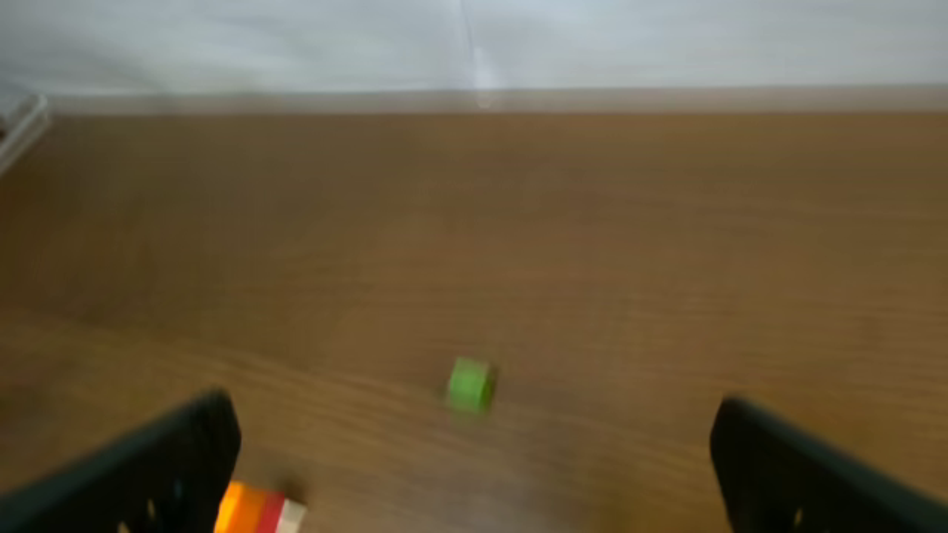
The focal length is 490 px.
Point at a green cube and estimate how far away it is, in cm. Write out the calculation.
Position in the image: (468, 384)
Edges: (449, 381), (494, 390)
Size in pixels = √((494 - 449)² + (390 - 381)²) = 46 px
Physical size ≈ 3.5 cm
Depth = focal length × physical size / size in pixels = 490 × 3.5 / 46 = 37.3 cm
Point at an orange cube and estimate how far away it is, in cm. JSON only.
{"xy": [242, 510], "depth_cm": 30.1}
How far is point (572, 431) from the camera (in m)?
0.349
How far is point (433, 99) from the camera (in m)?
0.628
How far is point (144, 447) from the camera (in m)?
0.075
